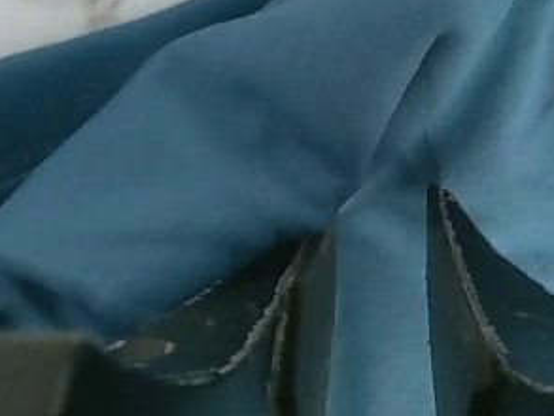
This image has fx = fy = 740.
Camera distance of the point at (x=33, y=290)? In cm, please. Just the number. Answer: 11.6
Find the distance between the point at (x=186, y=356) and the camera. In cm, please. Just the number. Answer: 7.5
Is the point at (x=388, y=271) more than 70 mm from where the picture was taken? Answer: yes
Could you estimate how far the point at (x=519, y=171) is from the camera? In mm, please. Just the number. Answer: 151
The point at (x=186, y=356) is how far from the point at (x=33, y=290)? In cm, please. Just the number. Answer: 4.9
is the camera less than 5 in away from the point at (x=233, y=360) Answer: yes
